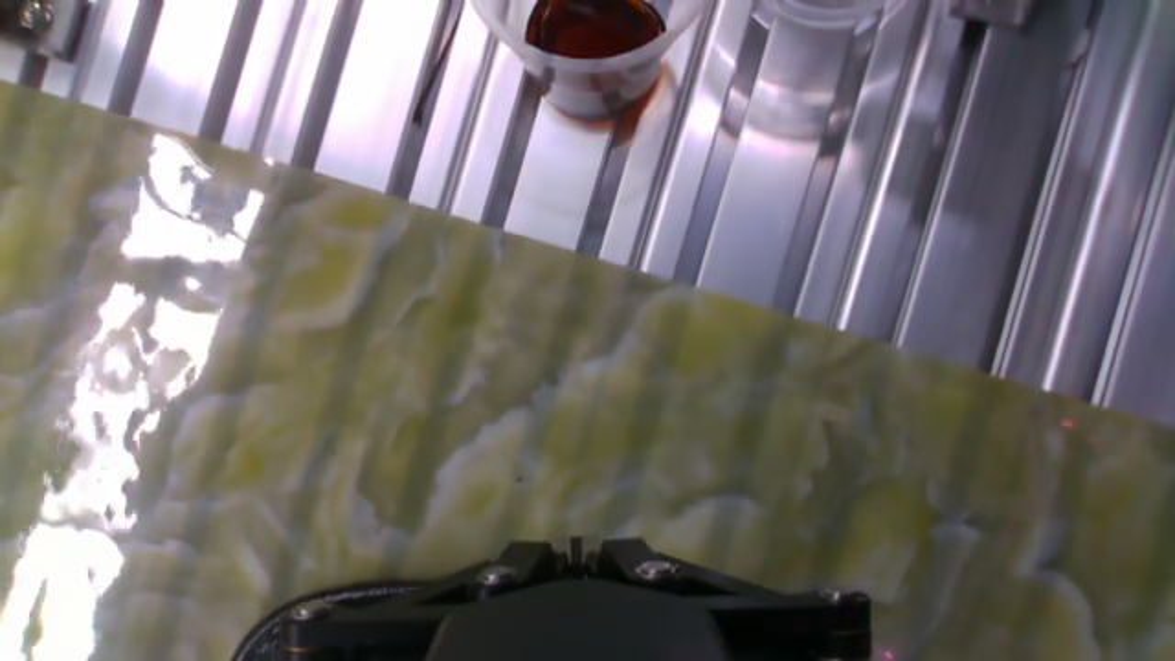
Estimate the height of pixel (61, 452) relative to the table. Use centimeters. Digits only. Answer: 0.0
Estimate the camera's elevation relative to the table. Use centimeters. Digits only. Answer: 32.6
